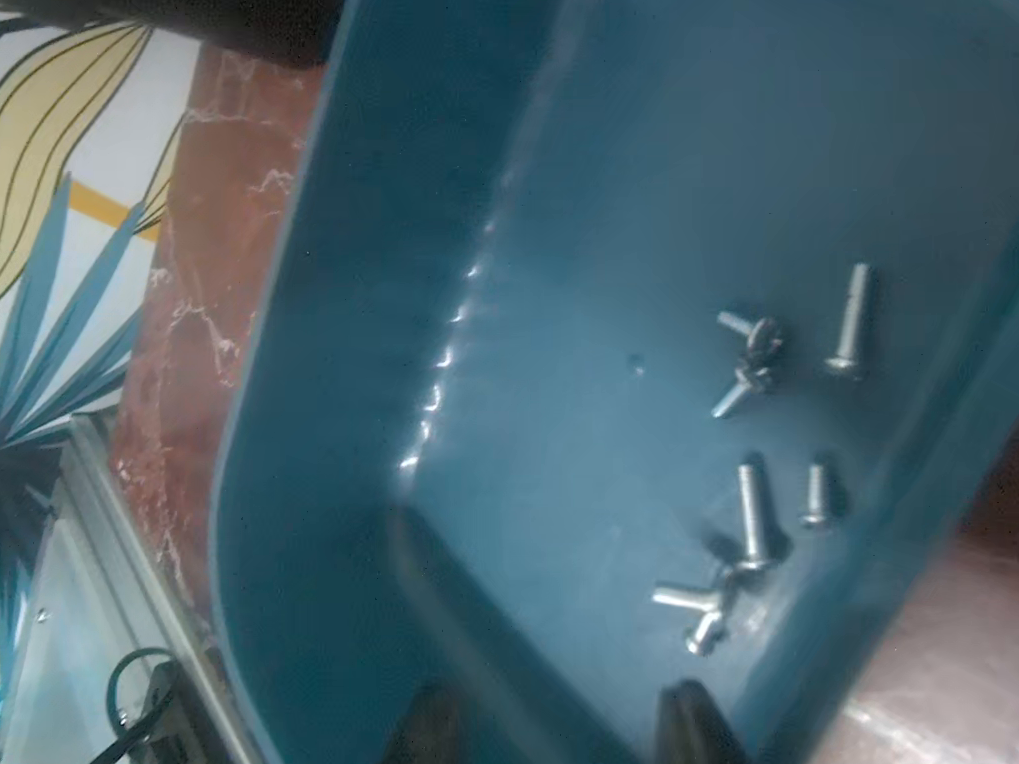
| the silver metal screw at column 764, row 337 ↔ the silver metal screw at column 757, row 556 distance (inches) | 2 |
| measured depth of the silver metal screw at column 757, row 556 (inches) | 6 |
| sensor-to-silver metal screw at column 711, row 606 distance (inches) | 7 |
